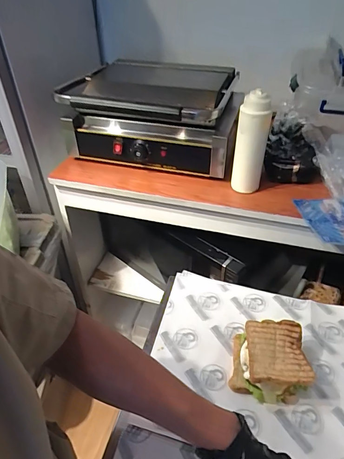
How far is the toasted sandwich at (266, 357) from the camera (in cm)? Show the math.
Opposite edges: (230, 376), (315, 376)
Actual size ≈ 13.3 cm
Size in pixels = 315 - 230 = 85 px
Focal length ≈ 350 px
Depth = focal length × actual size / size in pixels = 350 × 13.3 / 85 = 54.8 cm
